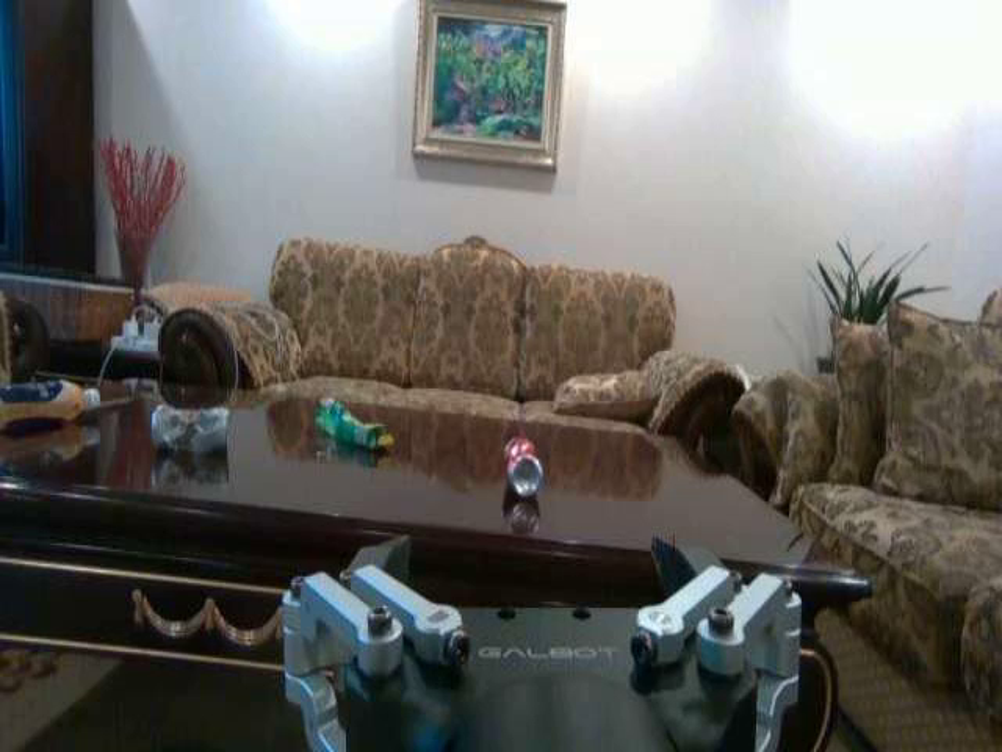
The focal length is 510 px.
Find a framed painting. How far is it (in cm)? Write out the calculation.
Position in the image: (489, 54)
Endpoints: (417, 77), (561, 85)
Size in the image = sqrt((561 - 417)**2 + (85 - 77)**2) = 144 px
True size ~ 78.7 cm
Distance = focal length * true size / size in the image = 510 * 78.7 / 144 = 278.7 cm
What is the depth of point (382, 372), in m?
2.520
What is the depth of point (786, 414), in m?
1.642
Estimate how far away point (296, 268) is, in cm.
257.6
